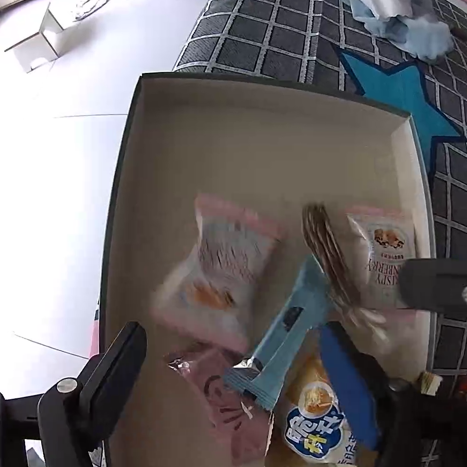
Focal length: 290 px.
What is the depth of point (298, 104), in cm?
18.2
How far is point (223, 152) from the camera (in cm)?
18.1
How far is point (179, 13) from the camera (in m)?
0.868
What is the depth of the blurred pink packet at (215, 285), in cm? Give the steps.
Physical size ≈ 7.8 cm
Edges: (194, 338), (247, 208)
Size in the image = √((247 - 194)² + (338 - 208)²) = 140 px
Depth = focal length · physical size / size in the image = 290 · 7.8 / 140 = 16.2 cm
